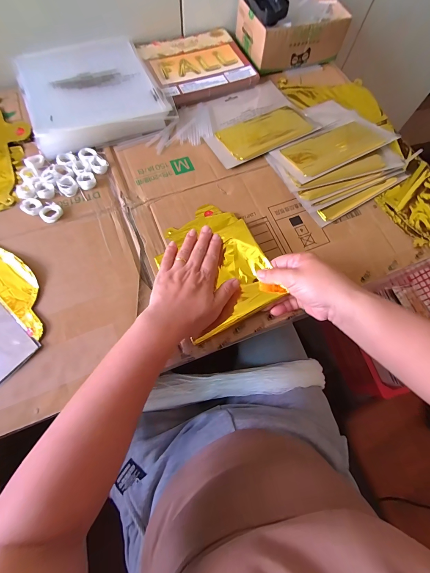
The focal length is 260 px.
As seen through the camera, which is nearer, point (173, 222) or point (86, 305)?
point (86, 305)

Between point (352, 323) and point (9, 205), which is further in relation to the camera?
point (9, 205)

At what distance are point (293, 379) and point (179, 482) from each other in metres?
0.256

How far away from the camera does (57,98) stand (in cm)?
43.9

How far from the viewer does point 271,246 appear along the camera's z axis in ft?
1.287

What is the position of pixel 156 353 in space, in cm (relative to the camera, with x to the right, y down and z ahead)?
(-6.1, 6.9, 26.6)

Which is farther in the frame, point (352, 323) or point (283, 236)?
point (283, 236)

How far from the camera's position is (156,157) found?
1.429ft

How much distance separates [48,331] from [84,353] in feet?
0.191

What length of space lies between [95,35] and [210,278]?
645 mm

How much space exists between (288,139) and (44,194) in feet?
1.338

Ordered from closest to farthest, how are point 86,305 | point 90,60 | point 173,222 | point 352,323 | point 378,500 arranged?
point 352,323 → point 86,305 → point 173,222 → point 90,60 → point 378,500

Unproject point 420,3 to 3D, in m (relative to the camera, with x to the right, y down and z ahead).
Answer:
(0.637, -0.880, 0.800)

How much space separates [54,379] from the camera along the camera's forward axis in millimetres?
318

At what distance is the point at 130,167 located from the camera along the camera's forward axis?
42.7cm

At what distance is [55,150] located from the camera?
413 mm

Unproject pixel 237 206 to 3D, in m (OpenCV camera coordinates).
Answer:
(0.035, -0.127, 0.410)

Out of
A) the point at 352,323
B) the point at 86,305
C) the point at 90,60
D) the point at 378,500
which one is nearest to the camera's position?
the point at 352,323

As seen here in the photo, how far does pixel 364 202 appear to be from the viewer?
1.396 ft

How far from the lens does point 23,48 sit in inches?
19.76

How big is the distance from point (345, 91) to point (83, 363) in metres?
0.676

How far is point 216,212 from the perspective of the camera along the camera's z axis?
0.400 metres

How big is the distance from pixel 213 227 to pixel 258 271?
101mm
